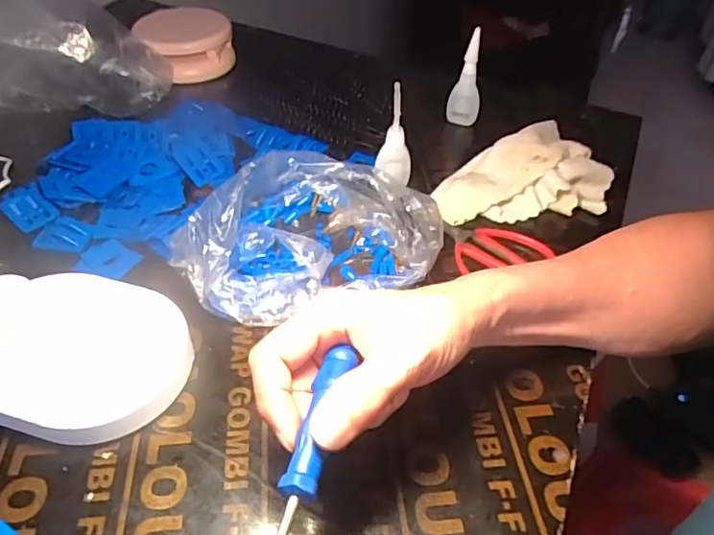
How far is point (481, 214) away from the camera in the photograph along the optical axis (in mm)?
534

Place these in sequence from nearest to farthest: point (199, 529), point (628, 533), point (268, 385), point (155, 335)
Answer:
point (268, 385)
point (199, 529)
point (155, 335)
point (628, 533)

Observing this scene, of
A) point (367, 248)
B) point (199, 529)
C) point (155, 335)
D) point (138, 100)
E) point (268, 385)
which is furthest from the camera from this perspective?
point (138, 100)

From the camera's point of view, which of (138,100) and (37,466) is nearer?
(37,466)

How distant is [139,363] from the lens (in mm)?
393

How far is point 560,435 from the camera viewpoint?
0.38m

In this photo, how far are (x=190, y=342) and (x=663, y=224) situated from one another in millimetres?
365

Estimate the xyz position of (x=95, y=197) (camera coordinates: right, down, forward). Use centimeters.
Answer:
(-24.7, -6.6, 52.7)

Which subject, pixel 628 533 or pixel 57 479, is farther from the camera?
pixel 628 533

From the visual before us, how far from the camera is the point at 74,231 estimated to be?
49.3 cm

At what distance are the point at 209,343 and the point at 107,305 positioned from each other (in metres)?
0.08

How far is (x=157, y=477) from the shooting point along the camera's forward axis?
34.6 cm

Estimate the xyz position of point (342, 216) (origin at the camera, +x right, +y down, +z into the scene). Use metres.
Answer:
(-0.014, -0.047, 0.515)

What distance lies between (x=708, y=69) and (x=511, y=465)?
2600 mm

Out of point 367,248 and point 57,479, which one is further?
point 367,248

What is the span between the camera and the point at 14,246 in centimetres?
47.4

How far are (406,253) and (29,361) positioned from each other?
0.938 ft

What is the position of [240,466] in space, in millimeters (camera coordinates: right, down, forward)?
(-74, 126, 353)

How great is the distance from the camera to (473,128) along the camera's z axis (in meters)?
0.65

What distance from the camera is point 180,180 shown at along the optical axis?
1.816ft

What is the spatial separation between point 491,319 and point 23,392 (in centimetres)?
30.3

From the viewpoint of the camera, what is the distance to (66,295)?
1.329ft

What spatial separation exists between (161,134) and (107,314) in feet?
0.85
